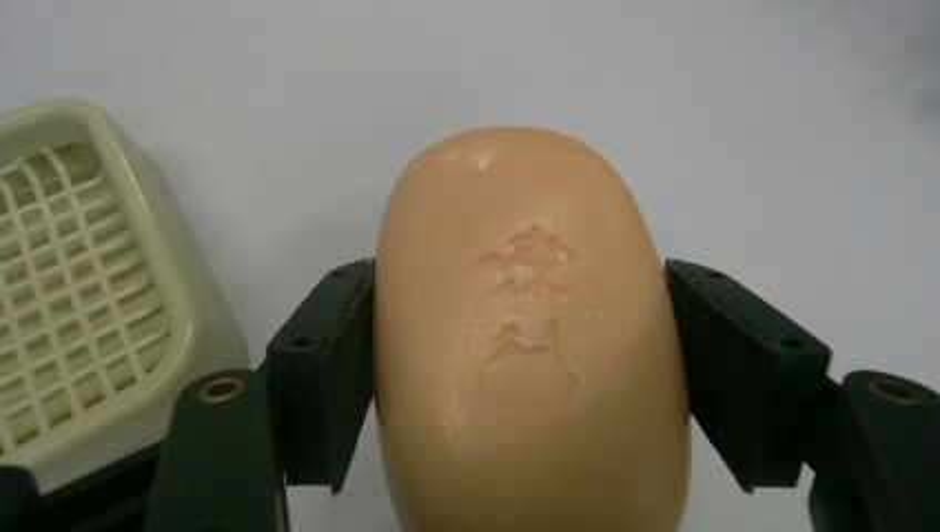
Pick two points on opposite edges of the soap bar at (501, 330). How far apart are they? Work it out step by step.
Real span ≈ 5.2 cm
Edges: (375, 330), (675, 330)
Span in the image = 675 - 375 = 300 px
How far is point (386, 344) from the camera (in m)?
0.081
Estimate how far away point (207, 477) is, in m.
0.051
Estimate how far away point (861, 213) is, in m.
0.195
